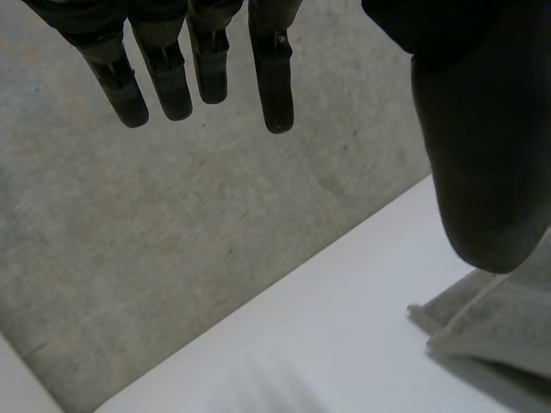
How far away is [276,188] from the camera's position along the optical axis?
64.7cm

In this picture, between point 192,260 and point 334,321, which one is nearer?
point 334,321

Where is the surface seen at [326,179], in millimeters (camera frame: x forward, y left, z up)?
(680, -101, 60)

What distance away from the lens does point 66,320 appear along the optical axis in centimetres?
54.0

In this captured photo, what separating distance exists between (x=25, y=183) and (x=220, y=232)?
0.32 metres

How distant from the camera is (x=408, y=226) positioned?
59.8 cm

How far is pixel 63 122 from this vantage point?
1.749 ft

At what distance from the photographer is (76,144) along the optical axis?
0.54 metres

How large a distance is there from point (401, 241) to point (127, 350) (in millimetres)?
498

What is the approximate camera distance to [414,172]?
0.75 meters

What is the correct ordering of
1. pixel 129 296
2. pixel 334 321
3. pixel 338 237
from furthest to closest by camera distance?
pixel 338 237, pixel 129 296, pixel 334 321

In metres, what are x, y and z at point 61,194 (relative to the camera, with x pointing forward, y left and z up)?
(0.534, 0.342, 0.023)

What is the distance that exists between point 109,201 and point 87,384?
0.30 m

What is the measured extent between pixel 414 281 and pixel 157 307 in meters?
0.42

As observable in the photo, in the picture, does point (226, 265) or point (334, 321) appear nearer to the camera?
point (334, 321)

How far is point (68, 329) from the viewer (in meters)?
0.54

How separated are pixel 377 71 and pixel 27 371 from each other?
0.83 metres

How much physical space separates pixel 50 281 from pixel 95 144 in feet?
0.76

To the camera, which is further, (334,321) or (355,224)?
(355,224)

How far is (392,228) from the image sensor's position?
2.036ft

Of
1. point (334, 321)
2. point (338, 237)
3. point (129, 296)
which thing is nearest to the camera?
point (334, 321)

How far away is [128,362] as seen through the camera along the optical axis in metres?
0.57

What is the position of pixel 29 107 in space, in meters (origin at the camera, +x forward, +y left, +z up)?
(0.519, 0.382, 0.158)
